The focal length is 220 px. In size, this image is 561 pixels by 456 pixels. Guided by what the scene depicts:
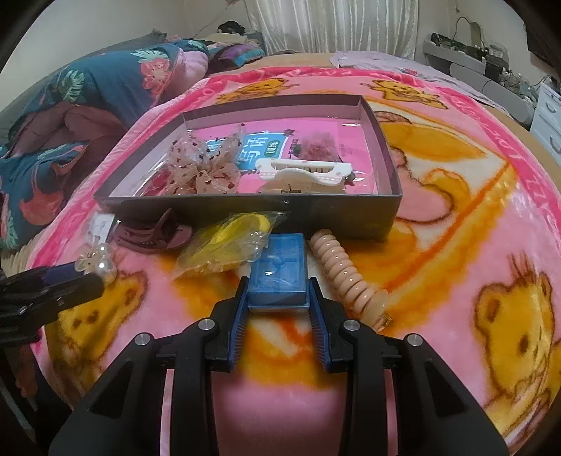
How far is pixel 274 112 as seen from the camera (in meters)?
0.292

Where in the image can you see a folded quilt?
(87, 91)

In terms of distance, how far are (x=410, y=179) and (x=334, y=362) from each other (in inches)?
7.21

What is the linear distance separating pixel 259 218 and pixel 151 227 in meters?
0.110

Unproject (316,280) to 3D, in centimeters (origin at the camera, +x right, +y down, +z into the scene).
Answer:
(2.0, 2.7, 11.2)

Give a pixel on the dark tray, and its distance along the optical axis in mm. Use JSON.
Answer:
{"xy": [245, 210], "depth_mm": 136}

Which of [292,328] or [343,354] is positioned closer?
[343,354]

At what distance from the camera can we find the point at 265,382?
0.089 meters

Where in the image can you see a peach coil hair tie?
(347, 276)

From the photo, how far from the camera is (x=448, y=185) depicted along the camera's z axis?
0.532 feet

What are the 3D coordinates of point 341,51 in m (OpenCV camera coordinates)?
(0.458, -1.298, 1.106)

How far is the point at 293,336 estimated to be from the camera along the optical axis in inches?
4.11

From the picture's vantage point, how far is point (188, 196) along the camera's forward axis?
0.138 meters

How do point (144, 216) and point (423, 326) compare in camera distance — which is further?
point (144, 216)

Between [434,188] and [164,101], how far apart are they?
73.4cm

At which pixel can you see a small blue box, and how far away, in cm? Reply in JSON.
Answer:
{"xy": [278, 270], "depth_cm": 11.2}

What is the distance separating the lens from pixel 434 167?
18.2 cm

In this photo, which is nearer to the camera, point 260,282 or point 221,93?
point 260,282

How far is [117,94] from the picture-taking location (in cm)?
33.5

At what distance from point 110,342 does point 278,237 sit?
0.481 feet

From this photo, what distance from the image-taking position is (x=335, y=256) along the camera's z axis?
119mm
